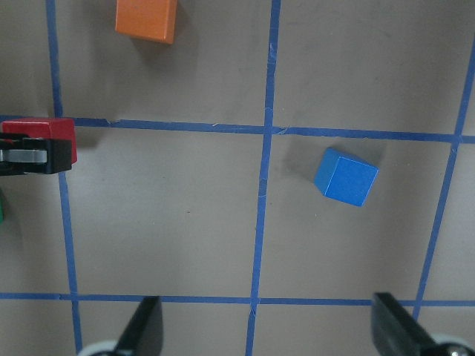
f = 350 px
Tell me the distance from the viewpoint to the blue block located at (346, 176).
Options: 7 inches | 15 inches
Answer:
15 inches
Set the gripper width for the blue block located at (346, 176): how wide is it?
Options: 4 inches | 3 inches | 2 inches
Answer:
3 inches
